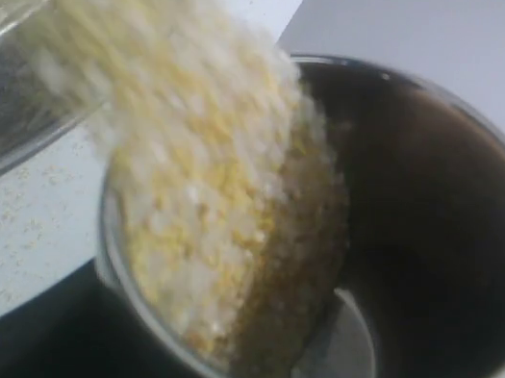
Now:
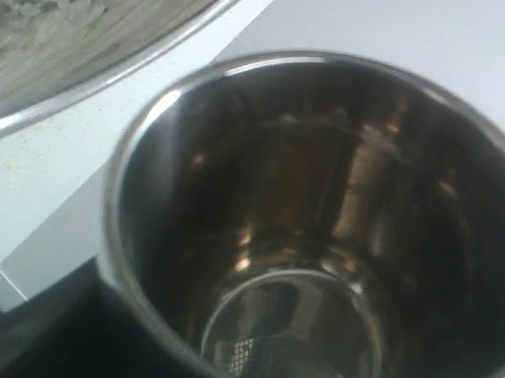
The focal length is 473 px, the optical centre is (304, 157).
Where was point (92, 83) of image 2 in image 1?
[23, 150]
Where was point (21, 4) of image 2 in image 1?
out of view
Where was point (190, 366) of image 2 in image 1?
on the gripper
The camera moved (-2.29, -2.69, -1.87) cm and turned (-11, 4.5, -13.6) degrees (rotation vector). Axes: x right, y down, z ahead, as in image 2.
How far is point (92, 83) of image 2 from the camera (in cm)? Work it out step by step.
Same point in image 1: (23, 150)
Lens distortion: small
With the camera's turn undone = (23, 150) rotated by (11, -4.5, 13.6) degrees = (-19, -22)
Disparity in x = -19 − 92 = -111 px
Pixels from centre = -19 − 304 = -323 px
Depth = (focal length × move right − pixels from centre × move ahead) / disparity = (473 × (-2.29) − (-323) × (-1.87)) / (-111) = (-1083.17 − 604.01) / (-111) = -1687.18 / (-111) = 15.2 cm
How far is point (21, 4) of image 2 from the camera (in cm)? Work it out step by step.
Same point in image 1: out of view, so can't triangulate
Depth by eye ≈ 15.3 cm
